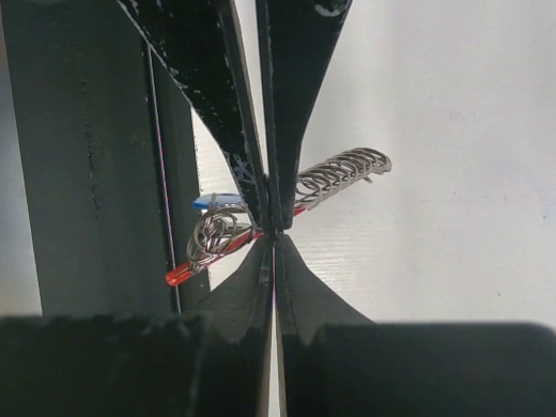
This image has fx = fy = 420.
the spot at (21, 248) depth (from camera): 39.6 cm
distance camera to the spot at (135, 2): 7.2 cm
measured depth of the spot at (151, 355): 3.2 cm
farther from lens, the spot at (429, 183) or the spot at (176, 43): the spot at (429, 183)
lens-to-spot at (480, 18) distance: 34.2 cm
